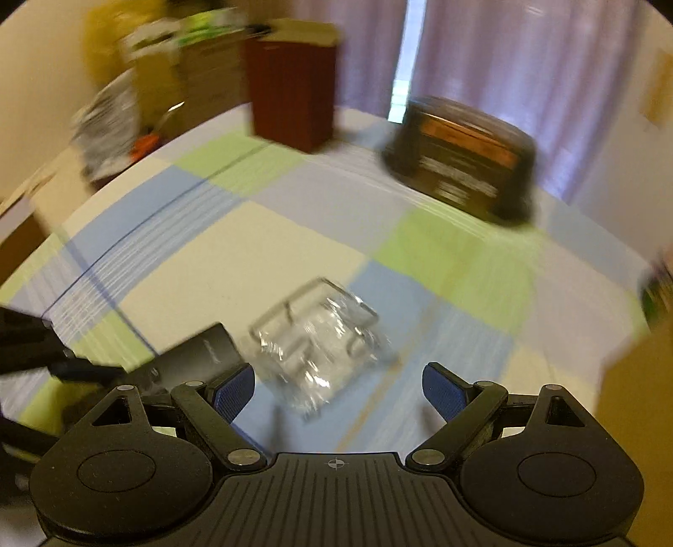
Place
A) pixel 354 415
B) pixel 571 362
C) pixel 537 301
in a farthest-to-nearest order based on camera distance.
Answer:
pixel 537 301 → pixel 571 362 → pixel 354 415

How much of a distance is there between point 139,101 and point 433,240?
1.116m

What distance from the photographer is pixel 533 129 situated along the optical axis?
2.951 ft

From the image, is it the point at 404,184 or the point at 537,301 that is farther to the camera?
the point at 404,184

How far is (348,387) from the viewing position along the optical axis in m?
0.198

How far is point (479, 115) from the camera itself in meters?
0.287

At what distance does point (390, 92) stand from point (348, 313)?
124.4cm

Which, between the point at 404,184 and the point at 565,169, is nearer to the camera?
the point at 404,184

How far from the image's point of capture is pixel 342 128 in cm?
41.1

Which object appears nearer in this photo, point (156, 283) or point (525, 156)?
point (156, 283)

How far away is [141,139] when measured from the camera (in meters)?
0.796

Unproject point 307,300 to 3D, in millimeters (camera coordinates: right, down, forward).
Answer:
(-21, 6, 235)

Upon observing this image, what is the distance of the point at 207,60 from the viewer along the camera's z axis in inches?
30.88

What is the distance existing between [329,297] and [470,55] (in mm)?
1196

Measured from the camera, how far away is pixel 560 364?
21.1 centimetres

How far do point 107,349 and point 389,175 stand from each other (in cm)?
33.3

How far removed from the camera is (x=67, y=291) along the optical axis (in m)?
0.222

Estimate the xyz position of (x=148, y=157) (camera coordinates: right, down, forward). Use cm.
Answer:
(-26.3, -18.8, 35.6)

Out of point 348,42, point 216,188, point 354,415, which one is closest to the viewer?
point 354,415

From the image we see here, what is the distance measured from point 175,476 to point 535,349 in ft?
0.859

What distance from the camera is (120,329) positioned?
0.682 ft

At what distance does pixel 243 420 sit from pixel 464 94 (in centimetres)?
129.5

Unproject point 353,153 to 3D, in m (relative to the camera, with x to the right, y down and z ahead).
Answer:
(0.022, -0.174, 0.368)
